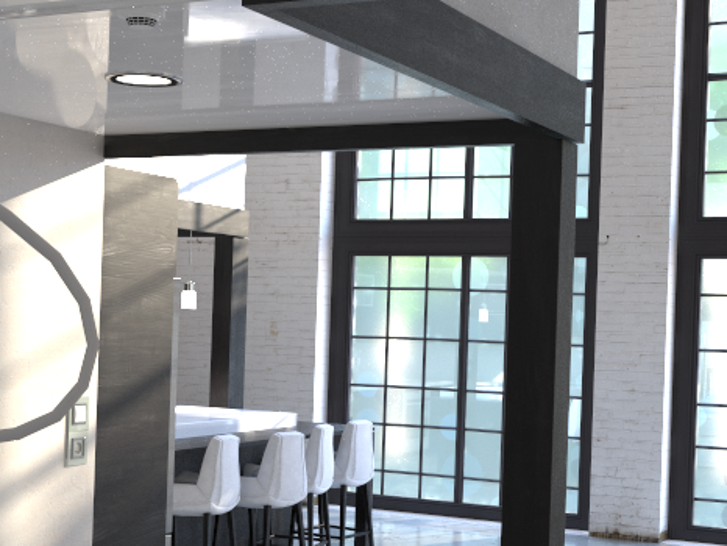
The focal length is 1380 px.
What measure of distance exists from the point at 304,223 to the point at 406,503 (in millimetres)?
2568

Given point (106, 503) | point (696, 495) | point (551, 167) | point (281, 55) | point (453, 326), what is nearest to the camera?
point (281, 55)

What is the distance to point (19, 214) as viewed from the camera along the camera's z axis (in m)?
4.81

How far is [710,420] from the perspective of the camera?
1079 cm

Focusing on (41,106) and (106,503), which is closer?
(41,106)

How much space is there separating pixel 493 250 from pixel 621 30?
2.04 meters

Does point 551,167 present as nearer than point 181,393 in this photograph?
Yes

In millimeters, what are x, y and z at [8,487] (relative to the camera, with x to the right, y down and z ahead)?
(-1240, 749, 4765)

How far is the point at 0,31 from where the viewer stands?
3.37m

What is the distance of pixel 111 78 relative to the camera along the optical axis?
3952mm

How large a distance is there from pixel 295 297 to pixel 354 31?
9152 millimetres

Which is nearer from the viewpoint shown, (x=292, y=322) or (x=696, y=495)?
(x=696, y=495)

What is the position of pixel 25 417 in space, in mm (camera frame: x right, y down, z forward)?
(-1197, 511, 4844)

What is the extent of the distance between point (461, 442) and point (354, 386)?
3.64 ft

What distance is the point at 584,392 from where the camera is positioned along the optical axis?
1118cm

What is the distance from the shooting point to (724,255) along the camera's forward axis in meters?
10.8

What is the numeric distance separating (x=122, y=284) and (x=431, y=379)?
659 cm

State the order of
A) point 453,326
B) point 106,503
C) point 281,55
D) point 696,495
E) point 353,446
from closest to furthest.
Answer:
1. point 281,55
2. point 106,503
3. point 353,446
4. point 696,495
5. point 453,326

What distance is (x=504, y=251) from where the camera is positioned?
37.8ft

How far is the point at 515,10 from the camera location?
394 centimetres

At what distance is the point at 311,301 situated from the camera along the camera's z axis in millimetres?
12012

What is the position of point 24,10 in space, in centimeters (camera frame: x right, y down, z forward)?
(-77, -59, 312)

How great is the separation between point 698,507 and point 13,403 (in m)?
7.26
